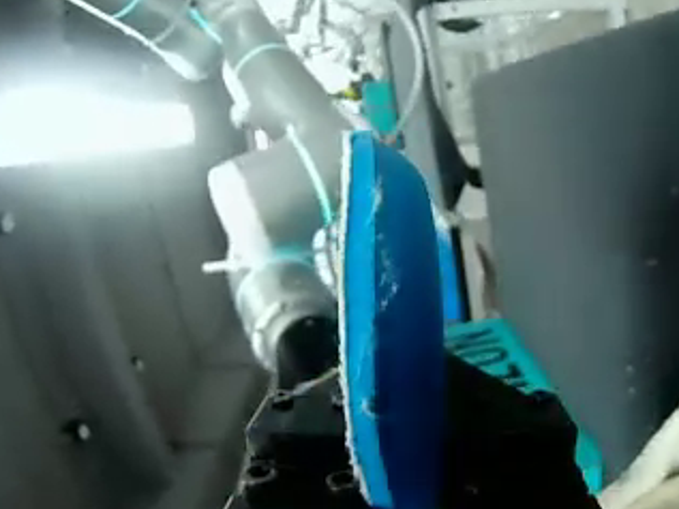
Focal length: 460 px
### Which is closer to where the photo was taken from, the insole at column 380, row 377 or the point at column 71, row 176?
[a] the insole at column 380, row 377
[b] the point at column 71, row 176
a

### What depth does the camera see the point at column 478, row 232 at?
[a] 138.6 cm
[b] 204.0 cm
a

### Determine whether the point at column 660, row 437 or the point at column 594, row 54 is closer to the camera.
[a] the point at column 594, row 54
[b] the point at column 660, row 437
b

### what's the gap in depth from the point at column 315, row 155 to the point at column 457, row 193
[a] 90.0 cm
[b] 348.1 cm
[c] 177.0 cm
a

